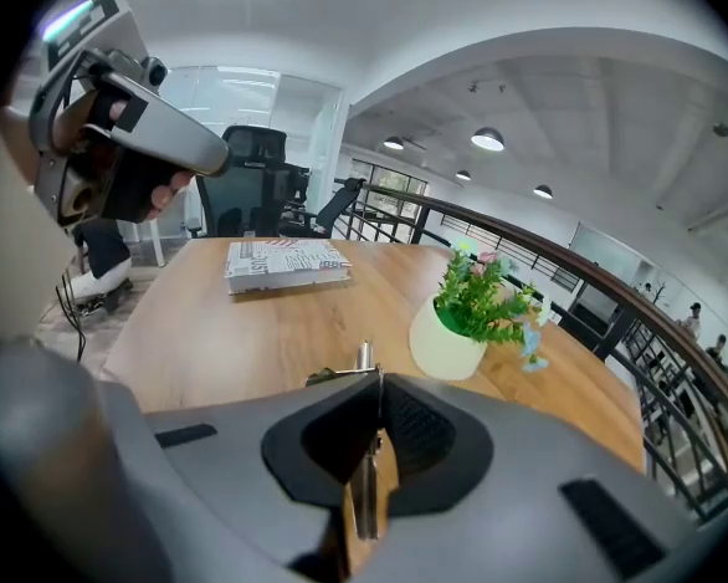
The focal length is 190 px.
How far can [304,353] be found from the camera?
0.782ft

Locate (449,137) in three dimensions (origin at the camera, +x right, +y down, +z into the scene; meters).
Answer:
(2.480, -4.653, 4.263)

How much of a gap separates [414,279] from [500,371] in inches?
12.15

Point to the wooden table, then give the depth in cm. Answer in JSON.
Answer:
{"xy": [216, 332], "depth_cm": 22.9}

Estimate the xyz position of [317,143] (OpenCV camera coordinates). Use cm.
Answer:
(-83.6, -247.8, 262.3)

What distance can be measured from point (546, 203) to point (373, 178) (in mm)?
5292

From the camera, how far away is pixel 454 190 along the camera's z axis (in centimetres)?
618.5

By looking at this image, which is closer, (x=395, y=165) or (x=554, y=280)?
(x=554, y=280)

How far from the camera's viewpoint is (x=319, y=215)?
1.983 metres

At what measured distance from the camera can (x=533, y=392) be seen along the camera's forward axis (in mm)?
219

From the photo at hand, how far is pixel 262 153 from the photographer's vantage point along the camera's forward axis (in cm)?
69.0

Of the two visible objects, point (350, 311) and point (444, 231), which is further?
point (444, 231)

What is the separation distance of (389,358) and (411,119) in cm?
635.7

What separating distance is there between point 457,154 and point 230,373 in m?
7.274

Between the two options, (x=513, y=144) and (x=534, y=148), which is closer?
(x=534, y=148)

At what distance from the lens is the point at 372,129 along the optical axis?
4.137m

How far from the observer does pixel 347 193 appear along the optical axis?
1.837m

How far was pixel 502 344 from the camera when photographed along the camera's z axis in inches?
12.34
